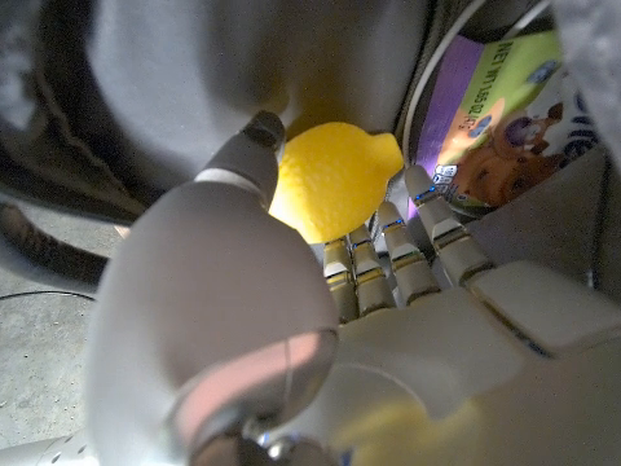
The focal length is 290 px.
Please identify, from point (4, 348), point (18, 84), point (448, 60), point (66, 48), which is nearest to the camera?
point (18, 84)

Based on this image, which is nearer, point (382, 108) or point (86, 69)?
point (86, 69)

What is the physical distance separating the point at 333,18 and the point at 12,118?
0.355 ft

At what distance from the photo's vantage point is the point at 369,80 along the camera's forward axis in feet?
0.492

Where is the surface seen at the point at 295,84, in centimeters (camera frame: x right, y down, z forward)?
(-0.6, -6.5, 14.1)

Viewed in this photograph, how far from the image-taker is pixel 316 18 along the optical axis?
119 mm

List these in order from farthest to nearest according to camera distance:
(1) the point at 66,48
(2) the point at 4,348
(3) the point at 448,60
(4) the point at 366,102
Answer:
(2) the point at 4,348 > (4) the point at 366,102 > (3) the point at 448,60 > (1) the point at 66,48

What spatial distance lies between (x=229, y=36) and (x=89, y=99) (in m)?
0.062

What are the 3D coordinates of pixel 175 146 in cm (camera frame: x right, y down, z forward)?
(-7.0, -4.1, 16.0)

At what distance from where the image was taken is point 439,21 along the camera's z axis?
0.127 meters

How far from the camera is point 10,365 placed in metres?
0.784

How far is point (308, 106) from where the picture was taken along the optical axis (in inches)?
6.06

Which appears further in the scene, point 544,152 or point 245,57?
point 544,152

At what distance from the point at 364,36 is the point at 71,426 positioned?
40.32 inches

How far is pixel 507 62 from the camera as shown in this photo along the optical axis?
0.136 meters

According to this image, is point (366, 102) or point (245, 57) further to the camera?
point (366, 102)

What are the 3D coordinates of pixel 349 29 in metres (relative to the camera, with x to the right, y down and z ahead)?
(0.018, -0.081, 0.126)

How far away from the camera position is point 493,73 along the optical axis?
0.462ft

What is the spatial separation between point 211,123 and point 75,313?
3.108 ft

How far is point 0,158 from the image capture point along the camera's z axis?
8.4 cm

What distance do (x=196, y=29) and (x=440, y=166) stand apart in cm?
16.7

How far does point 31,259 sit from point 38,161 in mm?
104

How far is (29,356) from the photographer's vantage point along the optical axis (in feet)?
2.622
